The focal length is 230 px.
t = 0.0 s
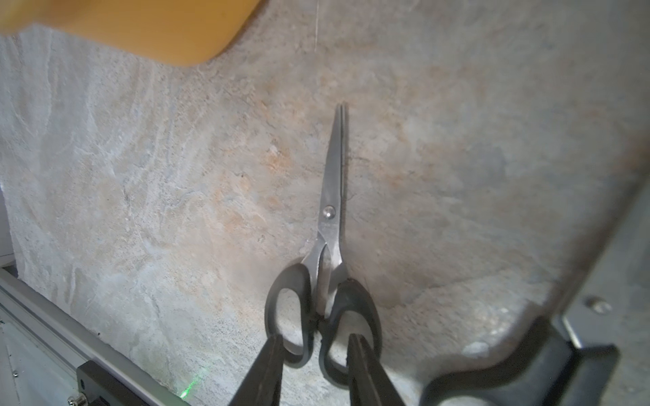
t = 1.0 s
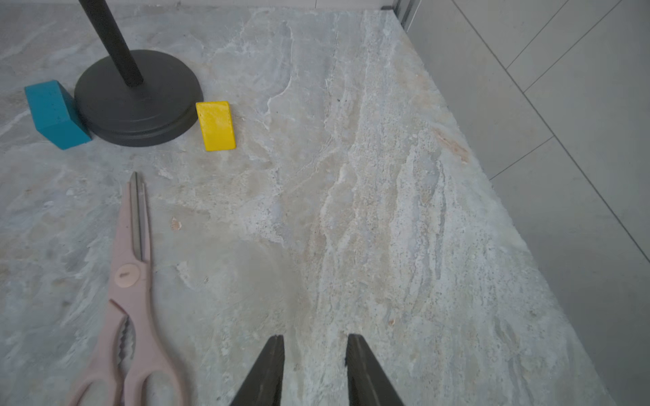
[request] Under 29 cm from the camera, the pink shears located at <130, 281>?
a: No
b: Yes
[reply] b
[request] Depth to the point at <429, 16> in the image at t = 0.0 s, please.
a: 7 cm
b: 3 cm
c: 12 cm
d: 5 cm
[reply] a
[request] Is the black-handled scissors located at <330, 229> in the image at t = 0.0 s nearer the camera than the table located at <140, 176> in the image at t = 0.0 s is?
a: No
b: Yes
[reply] b
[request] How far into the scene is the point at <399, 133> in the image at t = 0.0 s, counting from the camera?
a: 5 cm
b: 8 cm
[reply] b
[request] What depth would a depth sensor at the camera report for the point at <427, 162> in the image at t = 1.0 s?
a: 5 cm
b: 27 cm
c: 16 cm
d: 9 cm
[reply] b
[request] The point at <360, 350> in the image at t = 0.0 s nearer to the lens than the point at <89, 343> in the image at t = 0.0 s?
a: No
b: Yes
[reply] b
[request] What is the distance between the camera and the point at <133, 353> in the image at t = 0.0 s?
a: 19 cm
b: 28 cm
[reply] a
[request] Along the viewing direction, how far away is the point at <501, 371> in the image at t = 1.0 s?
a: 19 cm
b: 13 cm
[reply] a
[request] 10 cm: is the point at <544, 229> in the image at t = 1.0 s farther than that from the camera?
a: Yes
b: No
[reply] a
